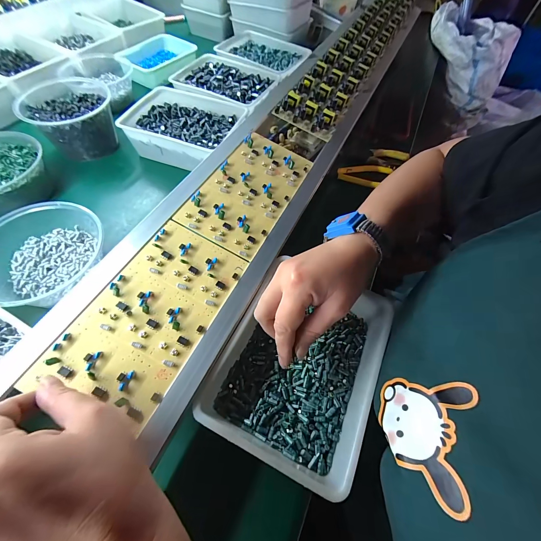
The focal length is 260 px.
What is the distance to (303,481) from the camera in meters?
0.209

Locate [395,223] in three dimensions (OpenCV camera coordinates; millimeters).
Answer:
(157, -59, 325)

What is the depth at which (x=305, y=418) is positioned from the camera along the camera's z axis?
0.857ft

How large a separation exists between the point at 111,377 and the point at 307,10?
39.50 inches

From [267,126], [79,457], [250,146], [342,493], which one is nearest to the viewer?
[79,457]

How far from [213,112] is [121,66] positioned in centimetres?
32.1

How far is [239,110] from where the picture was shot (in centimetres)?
50.0

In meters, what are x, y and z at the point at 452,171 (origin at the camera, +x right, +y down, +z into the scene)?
(0.213, -0.116, 0.302)

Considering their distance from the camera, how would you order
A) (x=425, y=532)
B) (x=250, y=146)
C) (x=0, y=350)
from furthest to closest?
1. (x=250, y=146)
2. (x=0, y=350)
3. (x=425, y=532)

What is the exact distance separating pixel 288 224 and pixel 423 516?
28.6cm

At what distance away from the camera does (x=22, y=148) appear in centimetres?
42.9

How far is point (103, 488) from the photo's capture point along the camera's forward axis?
0.463ft

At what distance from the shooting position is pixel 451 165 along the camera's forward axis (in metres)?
0.303

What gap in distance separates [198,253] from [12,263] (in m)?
0.256

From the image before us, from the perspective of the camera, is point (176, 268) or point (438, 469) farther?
point (176, 268)

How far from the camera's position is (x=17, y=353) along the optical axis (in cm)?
22.5

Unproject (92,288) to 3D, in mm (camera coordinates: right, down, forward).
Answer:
(-176, 18, 256)

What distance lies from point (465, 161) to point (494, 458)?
0.925 feet

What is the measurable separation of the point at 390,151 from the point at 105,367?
1.934 ft

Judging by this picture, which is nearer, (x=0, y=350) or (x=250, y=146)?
(x=0, y=350)

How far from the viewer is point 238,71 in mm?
579

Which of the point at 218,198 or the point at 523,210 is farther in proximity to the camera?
the point at 218,198

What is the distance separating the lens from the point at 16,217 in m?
0.328
